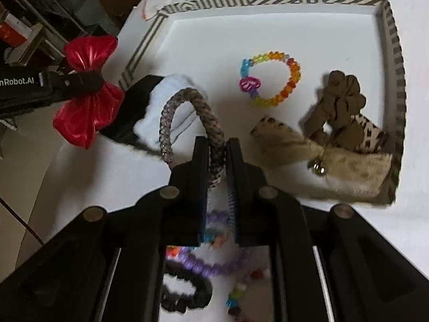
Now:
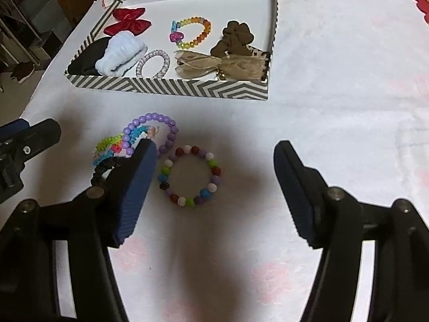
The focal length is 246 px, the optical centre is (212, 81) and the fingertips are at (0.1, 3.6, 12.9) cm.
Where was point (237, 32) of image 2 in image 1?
[347, 98]
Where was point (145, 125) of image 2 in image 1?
[212, 229]
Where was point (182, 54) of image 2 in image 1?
[262, 130]
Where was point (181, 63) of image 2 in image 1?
[261, 147]
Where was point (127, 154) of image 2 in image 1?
[185, 261]
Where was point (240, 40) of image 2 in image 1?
[350, 109]
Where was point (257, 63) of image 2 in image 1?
[377, 164]
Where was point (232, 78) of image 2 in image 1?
[336, 179]
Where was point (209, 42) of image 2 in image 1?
[300, 100]
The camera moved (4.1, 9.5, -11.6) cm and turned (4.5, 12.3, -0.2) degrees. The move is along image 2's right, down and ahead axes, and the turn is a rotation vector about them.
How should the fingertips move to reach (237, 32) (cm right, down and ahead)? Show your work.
In image 1: (347, 98)
Lens distortion: large, but it has little effect on this depth
With the camera's turn undone = (347, 98) rotated by (-4.5, -12.3, 0.2) degrees = (285, 116)
Shift in y = 116 - 32 = 84 px
Pixels from centre = 116 - 81 = 35 px
Depth = (focal length * move down - pixels from centre * move ahead) / shift = (246 * 9.5 - 35 * (-11.6)) / 84 = (2337 - (-406)) / 84 = 2743 / 84 = 32.7 cm
Right of the camera = (x - centre x) * depth / focal length = (237 - 212) * 32.7 / 246 = 3.3 cm
Down from the camera = (y - centre y) * depth / focal length = (32 - 81) * 32.7 / 246 = -6.5 cm
From the fingertips = (right, down, depth) - fingertips = (3.3, -6.5, 32.7) - (0.1, 3.6, 12.9) = (3.2, -10.1, 19.8) cm
Would closing now pinch that exact spot? no
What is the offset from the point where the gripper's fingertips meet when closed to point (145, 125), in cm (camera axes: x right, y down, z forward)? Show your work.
In image 1: (212, 229)
Lens distortion: too large to triangulate
Depth by eye ~ 28.7 cm
Right of the camera ~ -8.1 cm
Down from the camera ~ 5.4 cm
From the fingertips = (right, down, depth) - fingertips = (-8.1, 5.4, 28.7) - (0.1, 3.6, 12.9) = (-8.2, 1.8, 15.8) cm
Would closing now pinch that exact spot? no
